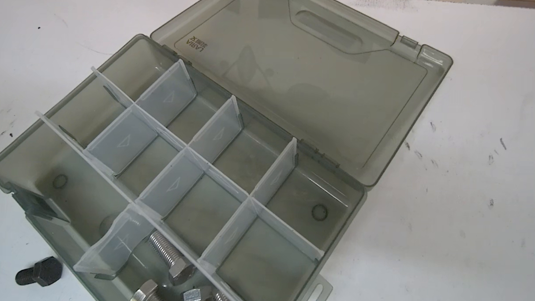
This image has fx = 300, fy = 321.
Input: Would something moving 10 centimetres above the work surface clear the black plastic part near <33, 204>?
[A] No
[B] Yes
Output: B
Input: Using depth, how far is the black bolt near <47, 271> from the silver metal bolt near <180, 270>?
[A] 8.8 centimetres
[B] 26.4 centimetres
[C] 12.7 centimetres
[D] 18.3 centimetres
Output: C
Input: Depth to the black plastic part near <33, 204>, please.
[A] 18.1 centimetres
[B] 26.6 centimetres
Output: B
